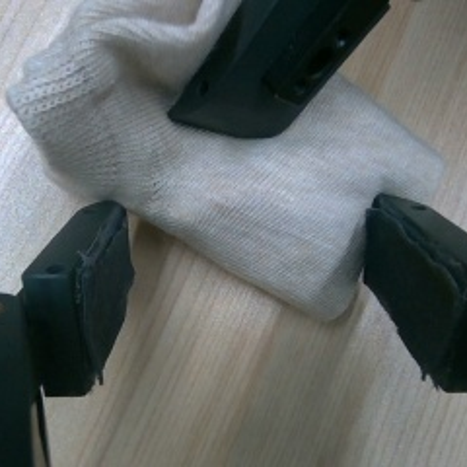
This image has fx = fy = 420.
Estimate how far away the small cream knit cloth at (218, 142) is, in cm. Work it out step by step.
True size ≈ 7.1 cm
Edges: (65, 30), (361, 248)
Size in the image = √((361 − 65)² + (248 − 30)²) = 368 px
Distance = focal length × true size / size in the image = 420 × 7.1 / 368 = 8.1 cm
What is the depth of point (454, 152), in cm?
11.7
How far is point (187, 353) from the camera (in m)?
0.105
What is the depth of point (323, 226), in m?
0.089
